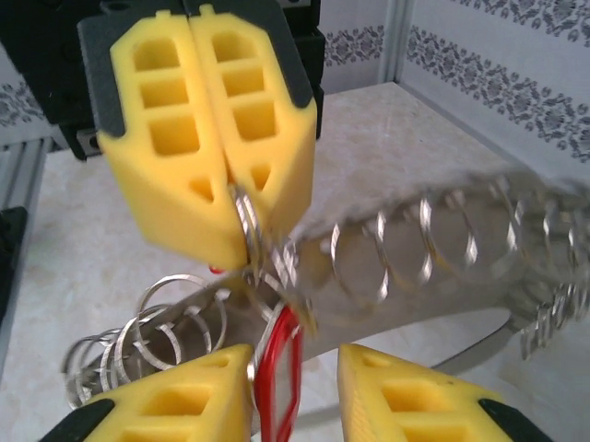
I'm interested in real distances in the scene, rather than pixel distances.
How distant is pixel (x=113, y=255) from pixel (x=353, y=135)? 16.9in.
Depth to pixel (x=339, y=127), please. 26.2in.
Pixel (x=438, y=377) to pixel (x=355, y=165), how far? 20.8in.
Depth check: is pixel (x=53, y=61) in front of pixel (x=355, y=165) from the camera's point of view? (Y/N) Y.
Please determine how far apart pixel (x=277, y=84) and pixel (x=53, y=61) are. 2.9in.
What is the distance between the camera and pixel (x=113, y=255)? 18.0in.
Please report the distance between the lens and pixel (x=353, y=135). 25.3in.
